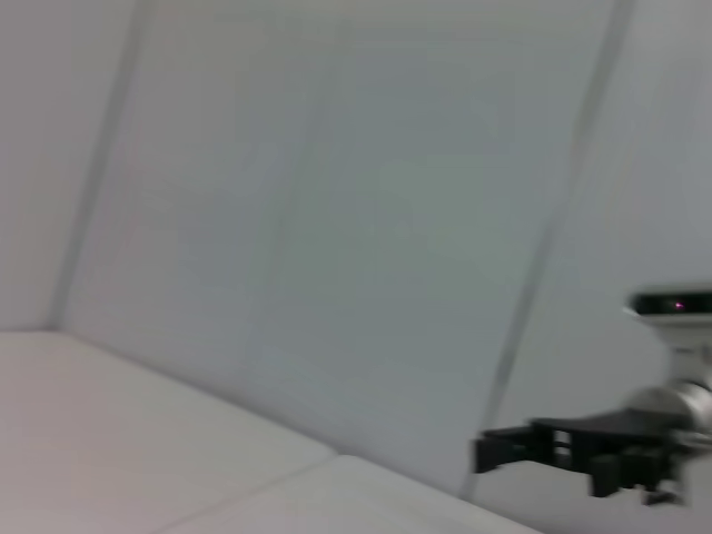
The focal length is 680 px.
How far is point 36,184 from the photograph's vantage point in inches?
40.07

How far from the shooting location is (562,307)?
818mm

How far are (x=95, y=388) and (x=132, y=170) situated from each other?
380 millimetres

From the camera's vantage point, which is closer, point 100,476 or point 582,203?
point 100,476

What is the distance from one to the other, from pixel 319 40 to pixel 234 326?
43.5 centimetres

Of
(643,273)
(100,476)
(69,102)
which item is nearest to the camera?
(100,476)

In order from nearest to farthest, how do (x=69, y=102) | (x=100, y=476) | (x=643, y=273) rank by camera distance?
(x=100, y=476), (x=643, y=273), (x=69, y=102)

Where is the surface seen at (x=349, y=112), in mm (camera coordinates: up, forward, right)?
(221, 952, 2)

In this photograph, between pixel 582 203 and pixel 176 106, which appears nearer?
pixel 582 203

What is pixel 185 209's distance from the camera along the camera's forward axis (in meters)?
1.054

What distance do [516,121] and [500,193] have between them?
0.299 ft

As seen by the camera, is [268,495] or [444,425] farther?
[444,425]

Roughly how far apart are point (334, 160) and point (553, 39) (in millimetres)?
323

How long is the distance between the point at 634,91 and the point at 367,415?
520 millimetres

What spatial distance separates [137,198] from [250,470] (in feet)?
1.729

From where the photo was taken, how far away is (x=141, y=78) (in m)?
1.102

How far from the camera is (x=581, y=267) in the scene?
0.812 m

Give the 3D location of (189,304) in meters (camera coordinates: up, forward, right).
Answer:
(-0.052, 1.039, -0.243)

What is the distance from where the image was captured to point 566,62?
0.835 metres

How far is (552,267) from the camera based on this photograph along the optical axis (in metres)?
0.826

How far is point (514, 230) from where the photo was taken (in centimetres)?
84.7

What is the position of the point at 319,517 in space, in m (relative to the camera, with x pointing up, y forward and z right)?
(-0.248, 0.683, -0.029)

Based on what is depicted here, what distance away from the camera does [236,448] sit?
81.1 cm
